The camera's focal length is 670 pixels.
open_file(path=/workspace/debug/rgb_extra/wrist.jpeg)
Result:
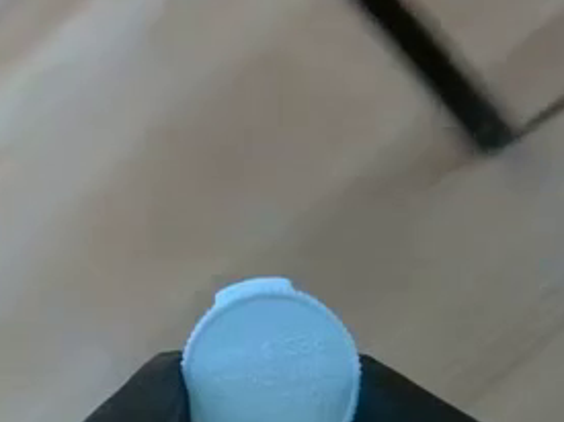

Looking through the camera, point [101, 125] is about 186 mm away.
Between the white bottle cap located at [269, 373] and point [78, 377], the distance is 103 mm.
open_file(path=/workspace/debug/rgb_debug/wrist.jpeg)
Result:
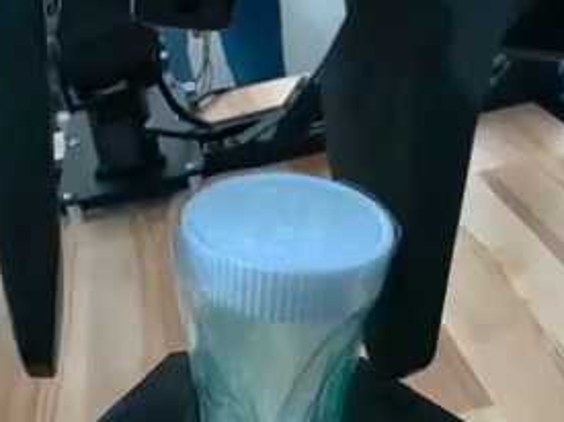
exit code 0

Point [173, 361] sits 98 mm from the camera.
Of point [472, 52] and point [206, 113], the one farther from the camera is point [206, 113].
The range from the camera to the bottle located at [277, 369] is 85 mm.
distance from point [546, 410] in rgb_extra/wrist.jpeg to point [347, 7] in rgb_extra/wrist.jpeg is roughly 119 mm
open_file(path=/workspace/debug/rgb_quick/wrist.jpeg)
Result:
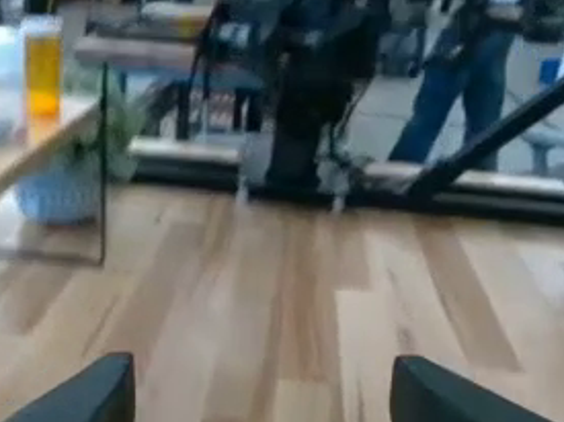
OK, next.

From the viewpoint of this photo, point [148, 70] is 1813 mm away.
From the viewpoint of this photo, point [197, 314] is 513 mm away.
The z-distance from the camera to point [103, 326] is 480 mm.
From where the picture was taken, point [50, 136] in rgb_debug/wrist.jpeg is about 89 mm away.
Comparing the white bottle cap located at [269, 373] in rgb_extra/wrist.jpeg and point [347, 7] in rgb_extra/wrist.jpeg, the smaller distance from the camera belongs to the white bottle cap located at [269, 373] in rgb_extra/wrist.jpeg.
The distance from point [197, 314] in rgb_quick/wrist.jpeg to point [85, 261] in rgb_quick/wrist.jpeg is 131 mm.
